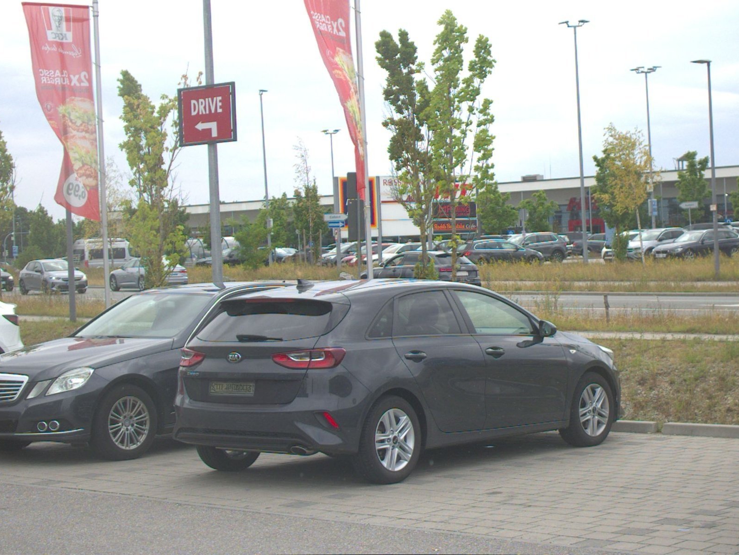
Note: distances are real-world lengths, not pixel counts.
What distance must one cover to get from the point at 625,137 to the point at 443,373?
45.4 m

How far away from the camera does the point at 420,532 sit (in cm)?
942

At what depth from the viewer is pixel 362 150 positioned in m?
22.5

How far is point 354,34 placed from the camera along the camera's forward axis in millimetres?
23650

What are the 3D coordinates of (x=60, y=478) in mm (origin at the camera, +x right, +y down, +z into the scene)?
(-2411, 1560, 12401)

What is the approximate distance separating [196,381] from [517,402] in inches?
98.8

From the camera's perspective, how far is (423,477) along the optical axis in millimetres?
11784

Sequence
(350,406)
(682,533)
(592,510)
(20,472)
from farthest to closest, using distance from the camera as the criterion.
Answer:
(20,472) → (350,406) → (592,510) → (682,533)

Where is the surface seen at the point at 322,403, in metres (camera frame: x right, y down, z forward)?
(-0.33, 0.86, 10.91)

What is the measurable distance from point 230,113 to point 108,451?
579 cm

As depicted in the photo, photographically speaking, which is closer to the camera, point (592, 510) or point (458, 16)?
point (592, 510)

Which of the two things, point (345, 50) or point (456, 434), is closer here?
point (456, 434)

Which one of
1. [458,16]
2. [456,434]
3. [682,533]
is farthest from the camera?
[458,16]

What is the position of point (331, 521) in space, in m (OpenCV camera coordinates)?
(-0.24, 1.52, 9.96)

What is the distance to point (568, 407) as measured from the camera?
12716 millimetres

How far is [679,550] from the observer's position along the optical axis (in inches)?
334

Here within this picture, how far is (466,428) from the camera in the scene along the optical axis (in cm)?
1182

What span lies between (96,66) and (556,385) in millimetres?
18487

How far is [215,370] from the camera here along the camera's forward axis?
37.2 ft

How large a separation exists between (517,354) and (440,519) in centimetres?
281

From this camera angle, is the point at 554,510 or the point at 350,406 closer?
the point at 554,510

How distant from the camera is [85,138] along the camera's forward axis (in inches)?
1138

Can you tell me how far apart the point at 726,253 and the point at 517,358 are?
50278 millimetres
